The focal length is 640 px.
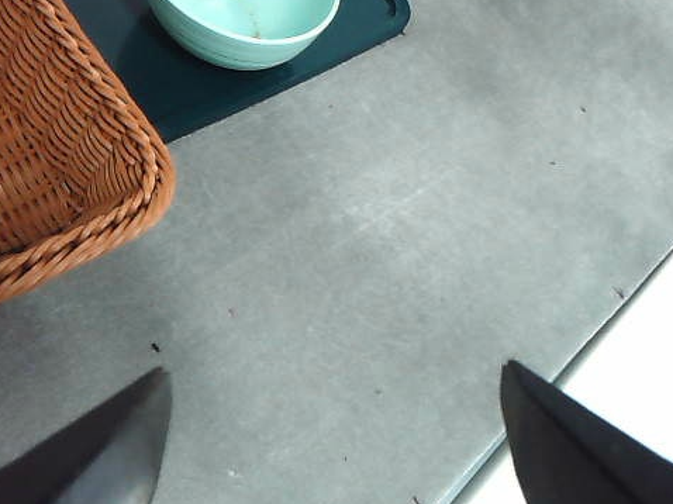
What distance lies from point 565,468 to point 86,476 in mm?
68

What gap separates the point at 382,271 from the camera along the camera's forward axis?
390 millimetres

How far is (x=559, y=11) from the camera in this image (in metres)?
0.568

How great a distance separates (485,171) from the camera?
456mm

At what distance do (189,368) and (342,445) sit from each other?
90 mm

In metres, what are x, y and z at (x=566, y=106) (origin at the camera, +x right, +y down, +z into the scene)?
(0.187, -0.119, 0.518)

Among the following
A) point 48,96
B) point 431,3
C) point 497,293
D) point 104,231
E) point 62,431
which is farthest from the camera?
point 431,3

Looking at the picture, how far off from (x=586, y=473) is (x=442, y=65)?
0.434m

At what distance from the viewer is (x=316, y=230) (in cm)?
38.5

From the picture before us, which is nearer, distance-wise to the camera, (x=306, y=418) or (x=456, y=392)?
(x=306, y=418)

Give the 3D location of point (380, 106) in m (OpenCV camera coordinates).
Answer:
(0.031, -0.102, 0.445)

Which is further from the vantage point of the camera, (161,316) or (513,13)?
(513,13)

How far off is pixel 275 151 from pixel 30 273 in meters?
0.180

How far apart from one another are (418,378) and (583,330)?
0.438 ft

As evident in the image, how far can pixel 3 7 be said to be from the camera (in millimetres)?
316

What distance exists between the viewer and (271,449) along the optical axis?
325 mm

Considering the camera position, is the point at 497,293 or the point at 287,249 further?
the point at 497,293

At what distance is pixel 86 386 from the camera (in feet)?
1.000

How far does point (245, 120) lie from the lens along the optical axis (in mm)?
399

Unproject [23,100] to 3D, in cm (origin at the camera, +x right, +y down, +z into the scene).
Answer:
(-16.0, -7.7, 32.6)

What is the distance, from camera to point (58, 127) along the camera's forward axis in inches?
12.51

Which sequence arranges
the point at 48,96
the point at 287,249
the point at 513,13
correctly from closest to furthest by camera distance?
1. the point at 48,96
2. the point at 287,249
3. the point at 513,13

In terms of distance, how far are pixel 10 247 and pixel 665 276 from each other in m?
0.436
